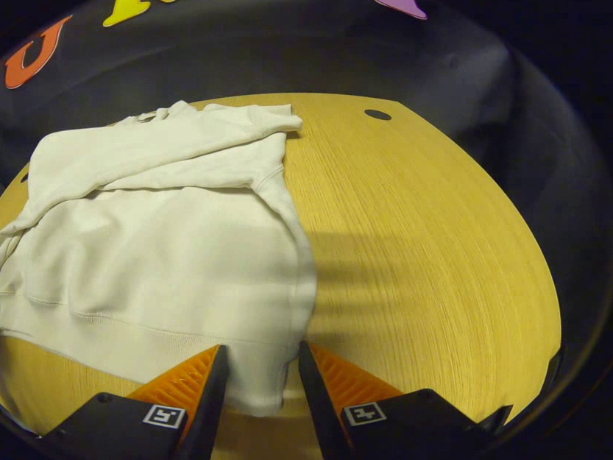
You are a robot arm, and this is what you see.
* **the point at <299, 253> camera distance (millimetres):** 169
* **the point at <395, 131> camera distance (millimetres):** 355
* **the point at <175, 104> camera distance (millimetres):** 368
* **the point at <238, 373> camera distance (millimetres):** 110
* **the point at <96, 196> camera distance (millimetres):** 188
